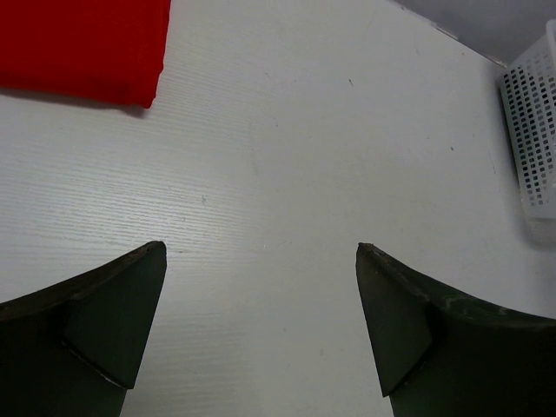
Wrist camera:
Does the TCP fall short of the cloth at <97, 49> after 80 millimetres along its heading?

yes

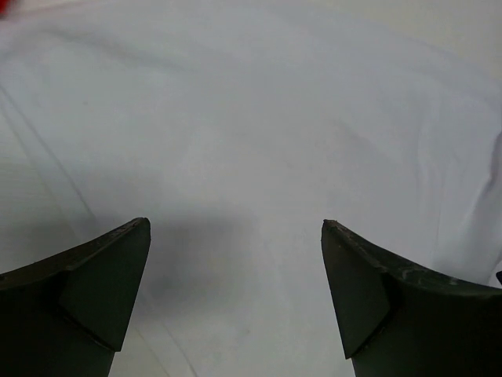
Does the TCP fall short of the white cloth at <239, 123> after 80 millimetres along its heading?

yes

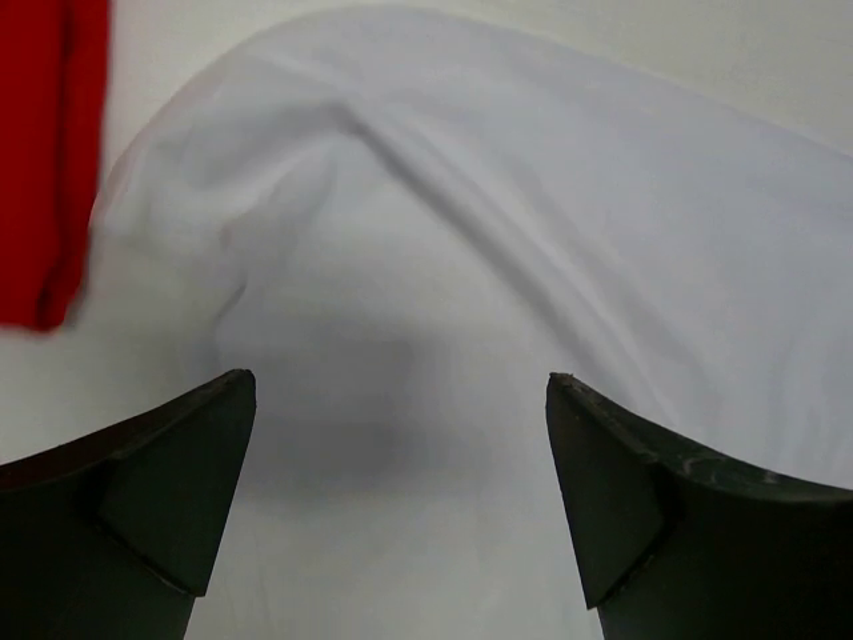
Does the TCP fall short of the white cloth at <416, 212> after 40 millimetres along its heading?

yes

